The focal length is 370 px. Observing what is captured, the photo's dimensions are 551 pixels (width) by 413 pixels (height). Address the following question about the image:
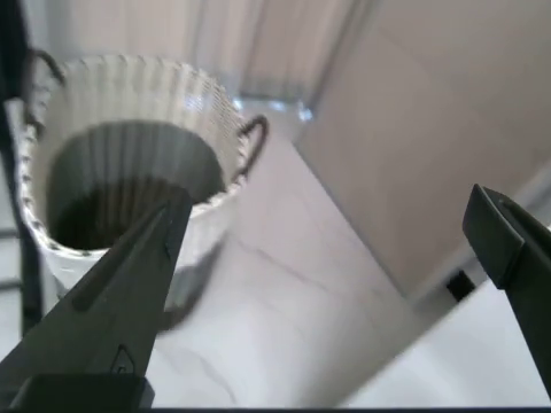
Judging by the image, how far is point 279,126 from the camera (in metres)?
1.561

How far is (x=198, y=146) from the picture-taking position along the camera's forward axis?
2.882ft

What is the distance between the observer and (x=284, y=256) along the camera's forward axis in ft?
3.541

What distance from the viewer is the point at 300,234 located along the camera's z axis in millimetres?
1162

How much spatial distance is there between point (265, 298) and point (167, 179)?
391mm

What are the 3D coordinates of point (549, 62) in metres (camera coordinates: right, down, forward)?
(0.622, -0.328, 0.795)

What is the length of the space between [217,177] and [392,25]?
778 mm

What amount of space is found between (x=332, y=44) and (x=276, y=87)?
30.2 cm

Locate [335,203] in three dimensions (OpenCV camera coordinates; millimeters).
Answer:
(215, -11, 1322)

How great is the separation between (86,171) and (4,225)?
11.10 inches

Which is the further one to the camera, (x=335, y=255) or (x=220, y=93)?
(x=335, y=255)

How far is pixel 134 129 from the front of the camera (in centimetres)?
82.9

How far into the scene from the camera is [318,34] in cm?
153.3

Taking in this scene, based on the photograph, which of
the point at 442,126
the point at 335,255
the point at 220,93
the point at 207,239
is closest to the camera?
the point at 207,239

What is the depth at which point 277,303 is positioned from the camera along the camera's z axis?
0.964 m

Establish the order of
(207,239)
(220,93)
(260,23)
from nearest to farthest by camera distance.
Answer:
1. (207,239)
2. (220,93)
3. (260,23)

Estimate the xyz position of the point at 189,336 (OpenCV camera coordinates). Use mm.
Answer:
(-190, 290, 841)

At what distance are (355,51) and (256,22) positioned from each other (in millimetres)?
378

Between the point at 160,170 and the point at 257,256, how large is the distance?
348 millimetres

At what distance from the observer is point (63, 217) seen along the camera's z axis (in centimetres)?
74.8

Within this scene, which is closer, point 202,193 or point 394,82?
point 202,193

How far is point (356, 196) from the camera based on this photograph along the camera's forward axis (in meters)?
1.252

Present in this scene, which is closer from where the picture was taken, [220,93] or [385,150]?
[220,93]
